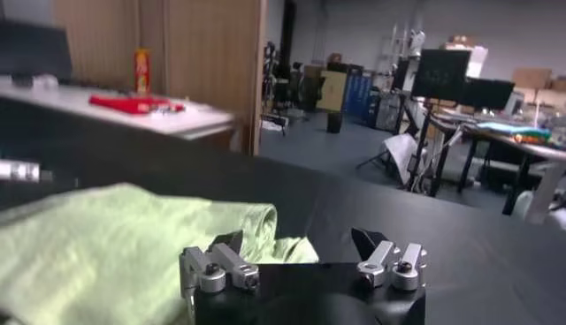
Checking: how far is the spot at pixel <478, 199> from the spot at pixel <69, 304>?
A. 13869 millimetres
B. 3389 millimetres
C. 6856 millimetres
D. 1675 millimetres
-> B
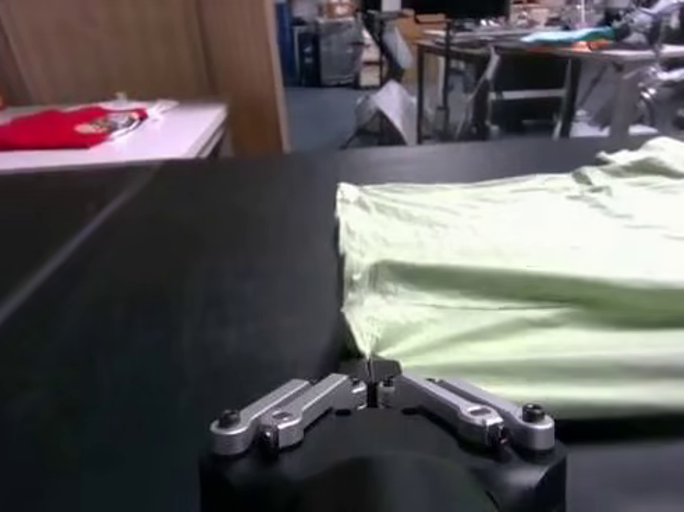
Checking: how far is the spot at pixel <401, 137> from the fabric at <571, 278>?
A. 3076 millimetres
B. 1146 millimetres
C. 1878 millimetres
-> A
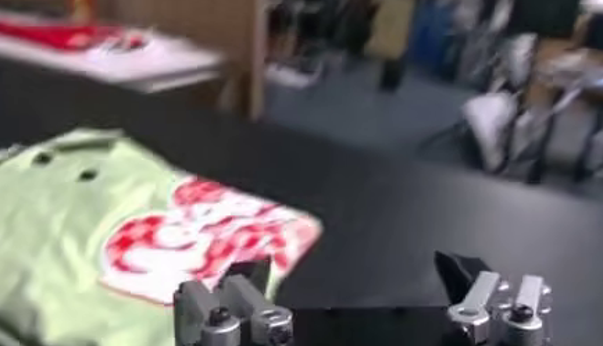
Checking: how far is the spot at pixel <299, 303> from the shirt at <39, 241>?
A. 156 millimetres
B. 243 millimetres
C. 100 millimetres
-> A
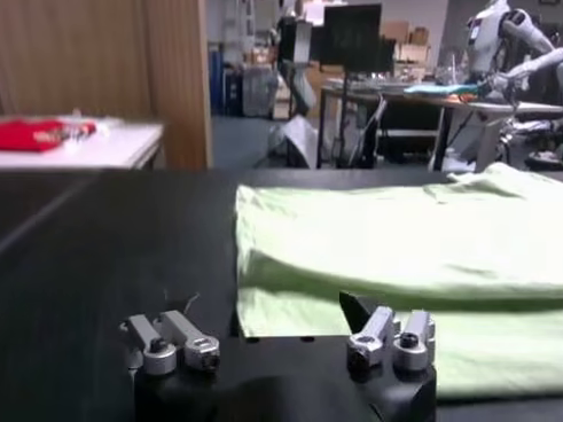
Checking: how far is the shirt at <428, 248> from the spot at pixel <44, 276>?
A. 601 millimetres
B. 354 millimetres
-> B
